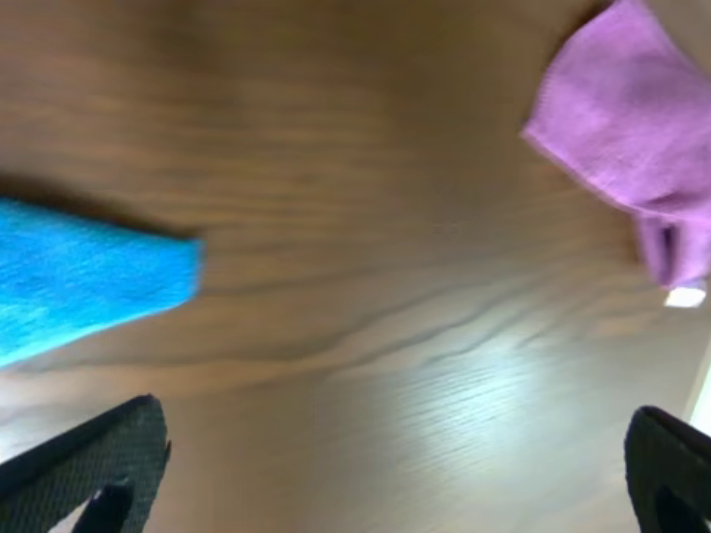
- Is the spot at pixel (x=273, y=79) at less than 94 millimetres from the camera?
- No
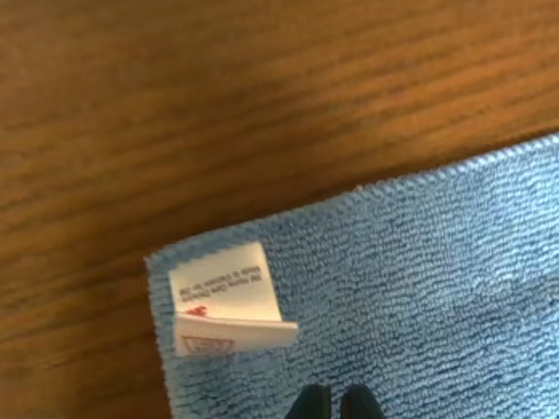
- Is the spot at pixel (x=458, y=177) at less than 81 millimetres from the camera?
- No
